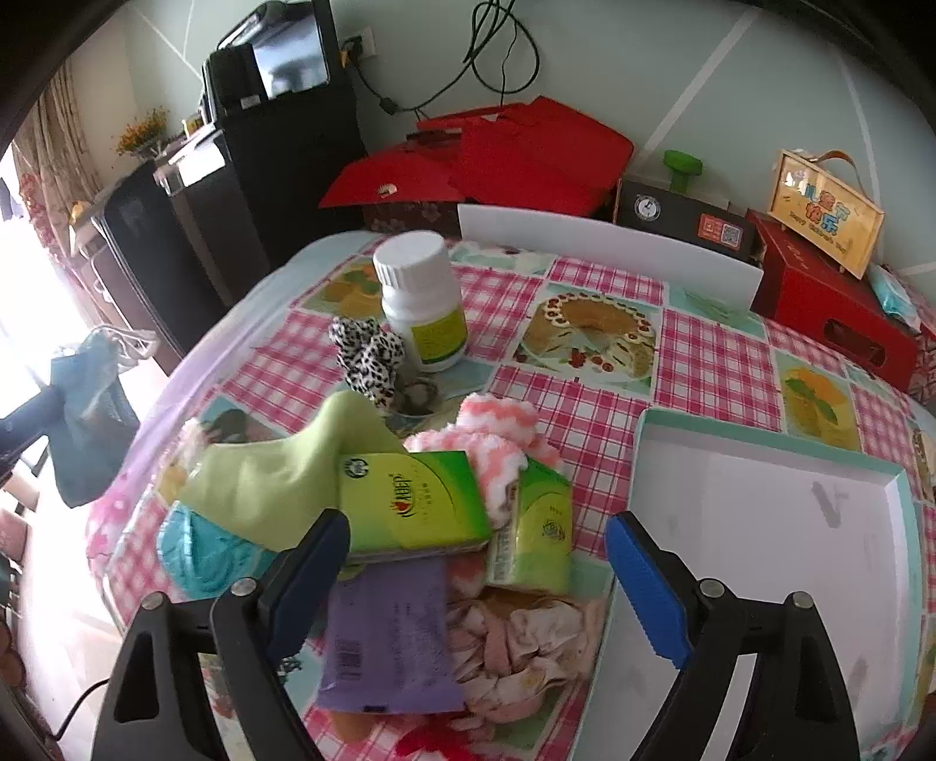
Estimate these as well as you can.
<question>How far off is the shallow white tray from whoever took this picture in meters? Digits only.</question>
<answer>0.173</answer>
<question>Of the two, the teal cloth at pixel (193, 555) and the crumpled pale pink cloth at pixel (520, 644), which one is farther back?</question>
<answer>crumpled pale pink cloth</answer>
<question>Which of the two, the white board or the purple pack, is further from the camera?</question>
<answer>white board</answer>
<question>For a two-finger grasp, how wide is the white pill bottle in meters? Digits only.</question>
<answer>0.056</answer>
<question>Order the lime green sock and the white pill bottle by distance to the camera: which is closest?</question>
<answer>lime green sock</answer>
